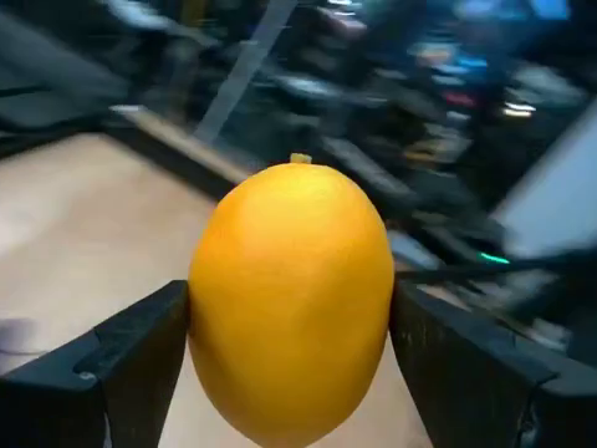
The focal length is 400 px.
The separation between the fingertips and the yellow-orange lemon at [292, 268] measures 0.024 metres.
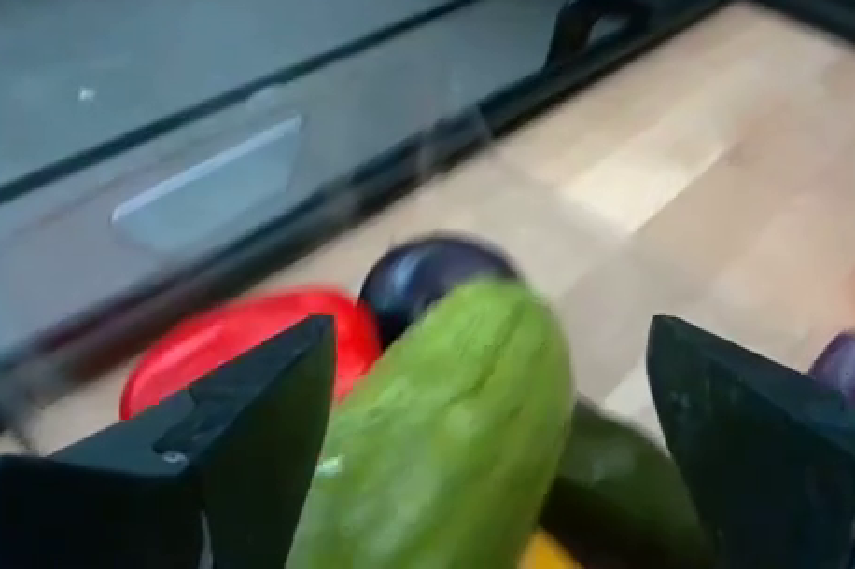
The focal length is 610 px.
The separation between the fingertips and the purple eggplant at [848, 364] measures 0.113 metres.
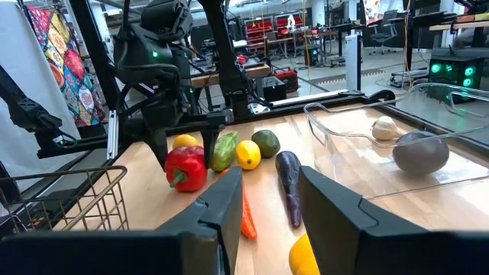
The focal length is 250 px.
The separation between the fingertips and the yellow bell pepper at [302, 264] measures 0.138 metres.
